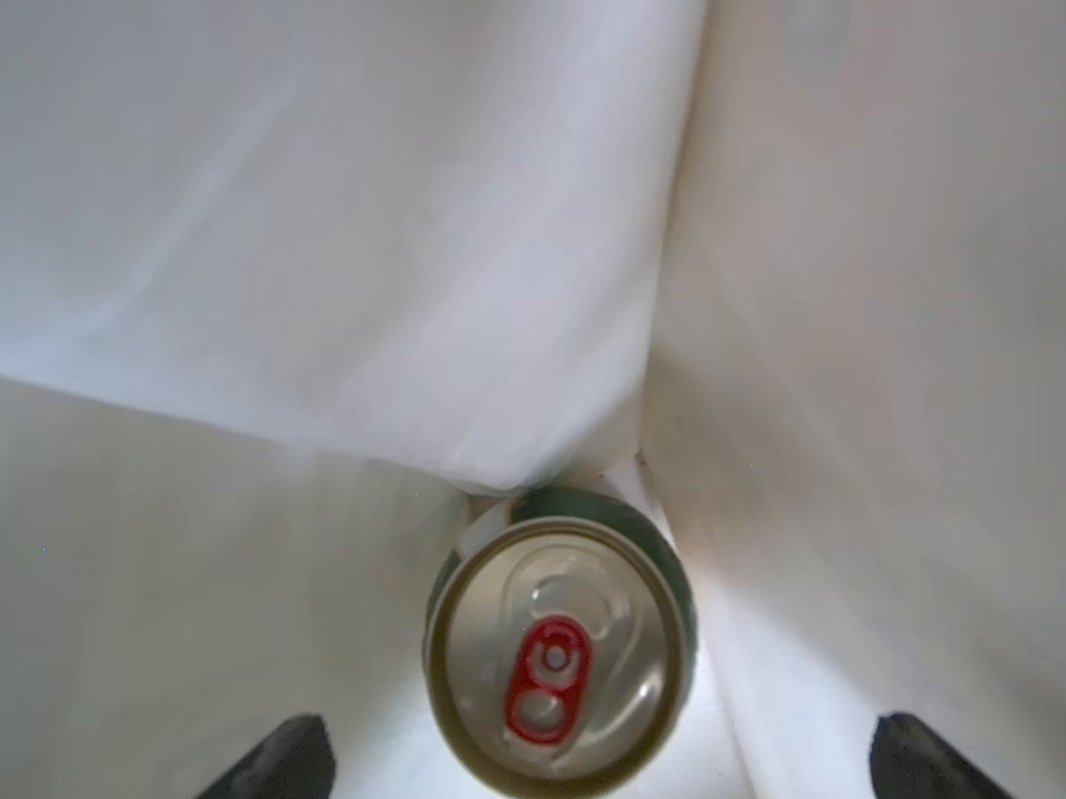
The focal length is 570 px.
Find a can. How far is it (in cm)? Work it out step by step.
Position in the image: (558, 615)
Endpoints: (424, 645), (696, 645)
Size in the image = 696 - 424 = 272 px
True size ≈ 5.8 cm
Distance from the camera = focal length · true size / size in the image = 570 · 5.8 / 272 = 12.2 cm
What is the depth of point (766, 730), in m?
0.179
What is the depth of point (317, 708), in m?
0.204
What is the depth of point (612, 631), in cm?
12.3
